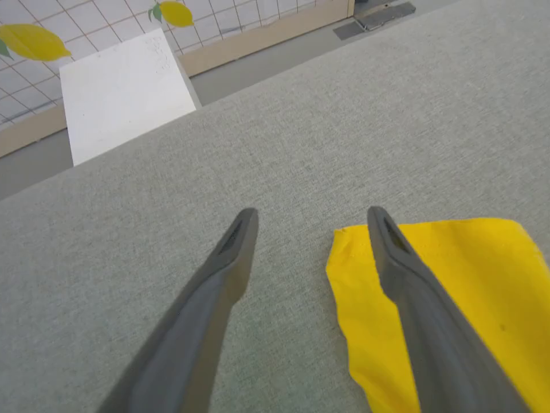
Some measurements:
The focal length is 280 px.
| depth reading for the spot at (195,86) | 0.72 metres |
| viewer distance to the spot at (506,147) | 0.15 metres |
| point-to-point distance the spot at (542,348)–the spot at (57,329) | 0.24 metres |
